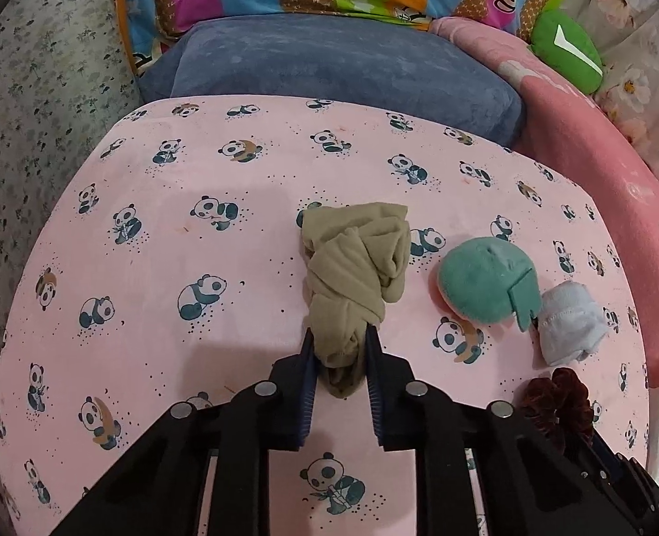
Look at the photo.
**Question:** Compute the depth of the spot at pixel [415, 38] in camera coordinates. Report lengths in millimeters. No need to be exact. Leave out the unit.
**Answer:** 524

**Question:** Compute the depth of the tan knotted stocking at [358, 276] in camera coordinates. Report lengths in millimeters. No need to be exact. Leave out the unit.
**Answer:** 128

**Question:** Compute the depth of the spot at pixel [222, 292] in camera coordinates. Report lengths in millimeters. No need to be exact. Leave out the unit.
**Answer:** 157

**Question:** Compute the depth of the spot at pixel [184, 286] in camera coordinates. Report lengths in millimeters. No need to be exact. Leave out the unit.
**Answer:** 155

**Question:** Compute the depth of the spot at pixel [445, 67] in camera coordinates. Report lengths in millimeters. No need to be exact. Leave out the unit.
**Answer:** 431

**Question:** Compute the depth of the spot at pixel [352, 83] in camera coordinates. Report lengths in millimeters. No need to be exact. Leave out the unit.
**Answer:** 353

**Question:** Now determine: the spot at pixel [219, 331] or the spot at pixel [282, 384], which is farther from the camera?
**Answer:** spot at pixel [219, 331]

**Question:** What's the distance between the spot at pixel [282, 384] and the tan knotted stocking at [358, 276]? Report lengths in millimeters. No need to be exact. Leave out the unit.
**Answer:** 61

